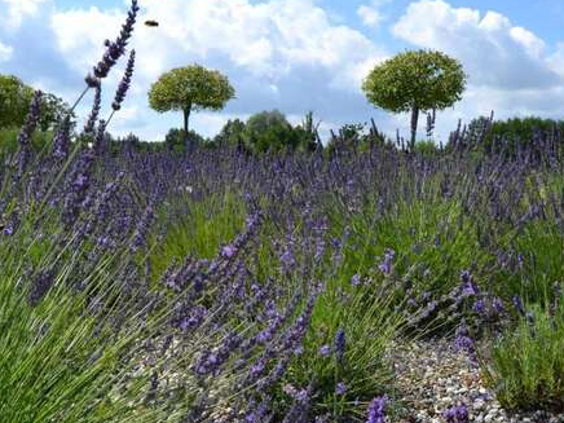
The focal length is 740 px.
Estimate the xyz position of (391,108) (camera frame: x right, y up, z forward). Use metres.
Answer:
(2.63, 2.49, 17.75)

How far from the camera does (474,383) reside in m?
3.13

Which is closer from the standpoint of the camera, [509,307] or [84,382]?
[84,382]

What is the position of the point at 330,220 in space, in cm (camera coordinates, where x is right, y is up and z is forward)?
(30, -6, 457)

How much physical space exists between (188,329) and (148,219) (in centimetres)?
48

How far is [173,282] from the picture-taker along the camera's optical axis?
2285 millimetres

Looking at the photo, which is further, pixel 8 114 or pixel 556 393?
pixel 8 114

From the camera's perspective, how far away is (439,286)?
4.00m

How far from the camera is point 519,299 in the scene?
11.5ft

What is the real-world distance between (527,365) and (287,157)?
4116mm

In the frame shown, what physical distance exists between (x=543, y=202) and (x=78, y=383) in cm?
363

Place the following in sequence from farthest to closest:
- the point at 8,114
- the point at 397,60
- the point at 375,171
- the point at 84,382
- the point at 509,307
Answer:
the point at 8,114, the point at 397,60, the point at 375,171, the point at 509,307, the point at 84,382

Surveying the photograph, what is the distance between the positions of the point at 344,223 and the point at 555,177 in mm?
1991

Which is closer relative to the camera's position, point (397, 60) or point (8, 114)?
point (397, 60)

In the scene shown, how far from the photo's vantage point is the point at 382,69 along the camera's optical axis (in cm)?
1709

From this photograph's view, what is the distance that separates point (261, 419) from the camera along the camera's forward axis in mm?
2234

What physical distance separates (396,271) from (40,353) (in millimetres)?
2354

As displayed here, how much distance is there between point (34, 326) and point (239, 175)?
145 inches

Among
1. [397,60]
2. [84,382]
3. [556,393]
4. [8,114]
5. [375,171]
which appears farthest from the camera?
[8,114]

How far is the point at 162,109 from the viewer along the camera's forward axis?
22.5 meters

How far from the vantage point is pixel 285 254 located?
3.33 meters

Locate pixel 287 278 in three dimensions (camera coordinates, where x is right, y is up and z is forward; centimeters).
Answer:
(3, -32, 347)

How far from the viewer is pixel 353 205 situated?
448 cm
